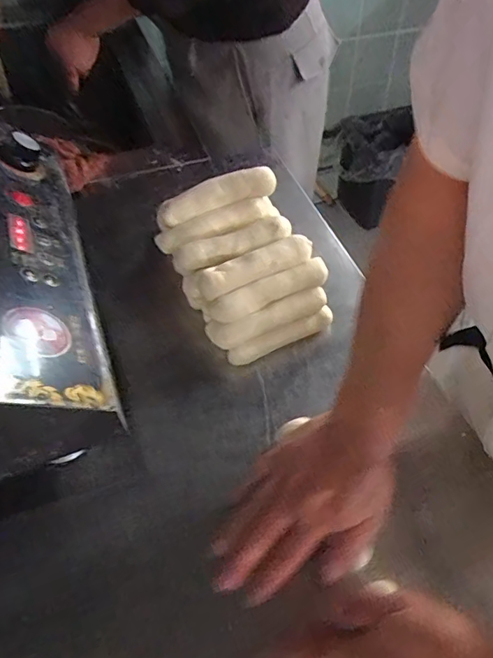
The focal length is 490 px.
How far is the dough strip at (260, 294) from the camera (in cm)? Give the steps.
Edge pixels: (211, 316), (326, 267)
Real span ~ 13.6 cm
Span in the image = sqrt((326 - 211)**2 + (316 - 267)**2) = 125 px
Depth = focal length * real span / span in the image = 490 * 13.6 / 125 = 53.3 cm
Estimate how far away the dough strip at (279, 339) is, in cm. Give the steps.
Edge pixels: (229, 363), (333, 314)
Real span ~ 12.9 cm
Span in the image = sqrt((333 - 229)**2 + (363 - 314)**2) = 115 px
Depth = focal length * real span / span in the image = 490 * 12.9 / 115 = 55.0 cm
